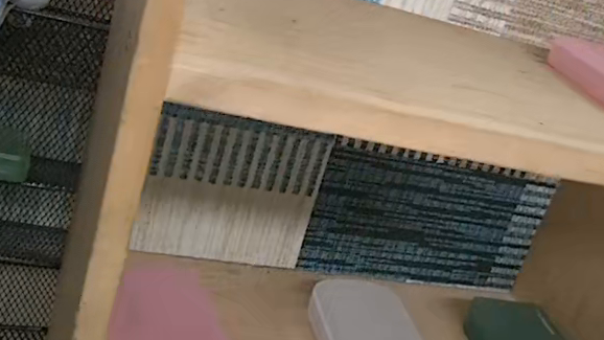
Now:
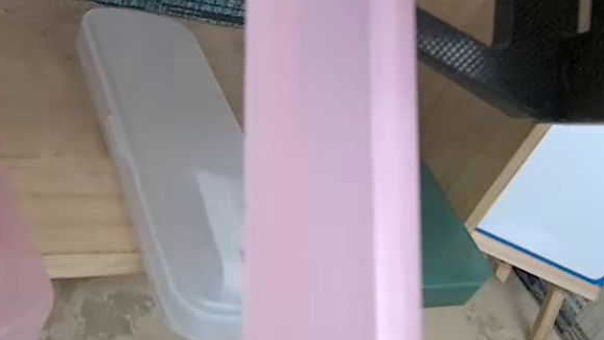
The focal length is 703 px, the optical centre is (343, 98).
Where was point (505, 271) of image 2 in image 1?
out of view
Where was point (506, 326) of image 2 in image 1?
out of view
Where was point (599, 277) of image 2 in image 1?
out of view
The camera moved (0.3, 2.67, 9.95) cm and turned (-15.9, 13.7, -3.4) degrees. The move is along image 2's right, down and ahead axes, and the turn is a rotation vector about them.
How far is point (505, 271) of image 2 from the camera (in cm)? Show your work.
Match in image 1: out of view, so can't triangulate
Depth ~ 83.1 cm
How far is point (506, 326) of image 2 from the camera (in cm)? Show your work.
Match in image 1: out of view, so can't triangulate
Depth ~ 76.7 cm
